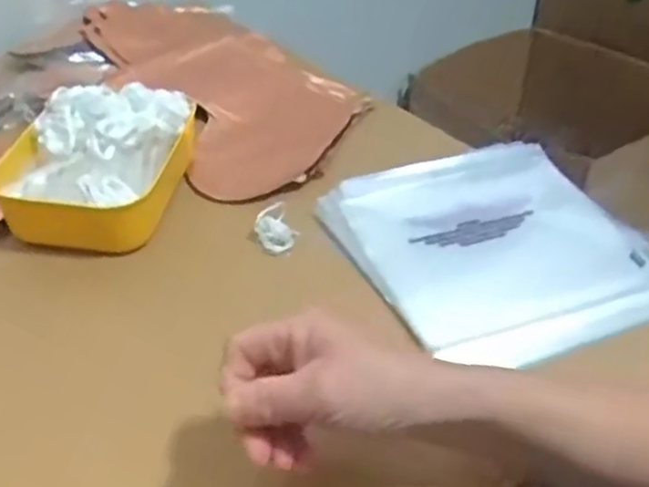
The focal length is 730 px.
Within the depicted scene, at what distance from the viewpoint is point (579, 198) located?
637mm

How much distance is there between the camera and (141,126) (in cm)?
62.4

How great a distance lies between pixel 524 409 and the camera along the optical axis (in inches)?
15.03

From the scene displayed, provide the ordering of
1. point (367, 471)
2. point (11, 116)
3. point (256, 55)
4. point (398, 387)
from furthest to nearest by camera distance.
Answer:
1. point (256, 55)
2. point (11, 116)
3. point (367, 471)
4. point (398, 387)

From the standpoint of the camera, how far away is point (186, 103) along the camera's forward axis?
2.197 ft

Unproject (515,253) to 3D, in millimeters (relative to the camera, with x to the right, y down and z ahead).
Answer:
(156, 9, 593)

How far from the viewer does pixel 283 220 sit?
2.032ft

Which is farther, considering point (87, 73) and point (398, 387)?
point (87, 73)

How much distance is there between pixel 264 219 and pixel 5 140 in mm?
316

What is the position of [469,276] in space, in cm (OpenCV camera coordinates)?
(11.5, 2.6, 57.4)

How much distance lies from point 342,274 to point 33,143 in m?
0.298

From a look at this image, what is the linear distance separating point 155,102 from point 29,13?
0.361m

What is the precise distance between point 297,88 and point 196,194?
218 millimetres

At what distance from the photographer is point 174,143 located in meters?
0.645

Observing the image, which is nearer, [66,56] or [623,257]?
[623,257]

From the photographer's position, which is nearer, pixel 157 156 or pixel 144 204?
pixel 144 204

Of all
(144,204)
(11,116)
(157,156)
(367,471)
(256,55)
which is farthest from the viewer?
(256,55)

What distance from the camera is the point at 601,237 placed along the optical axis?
0.594m

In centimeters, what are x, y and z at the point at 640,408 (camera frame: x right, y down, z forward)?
(17.0, 8.9, 39.2)

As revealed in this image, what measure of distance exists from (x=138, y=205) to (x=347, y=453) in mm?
264

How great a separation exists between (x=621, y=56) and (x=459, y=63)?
0.323m

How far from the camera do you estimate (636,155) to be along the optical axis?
1397 mm

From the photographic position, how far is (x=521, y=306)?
55.4 centimetres
